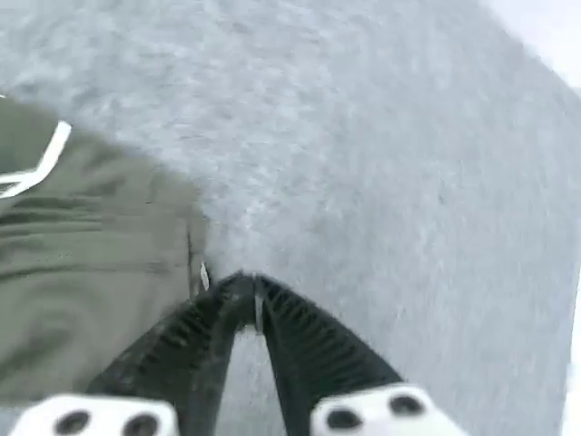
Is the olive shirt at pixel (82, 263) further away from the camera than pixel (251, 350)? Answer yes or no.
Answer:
no
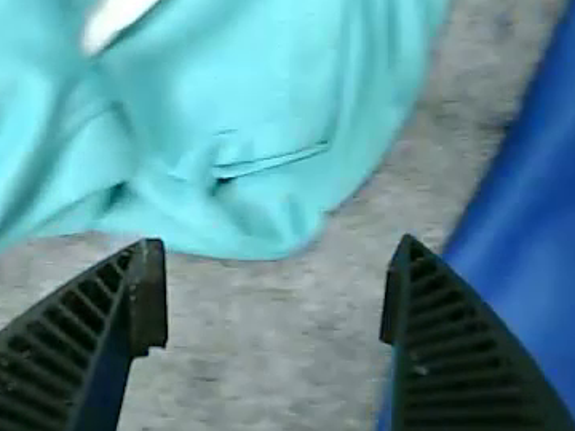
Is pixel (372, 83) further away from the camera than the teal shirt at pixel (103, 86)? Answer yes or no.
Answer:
yes
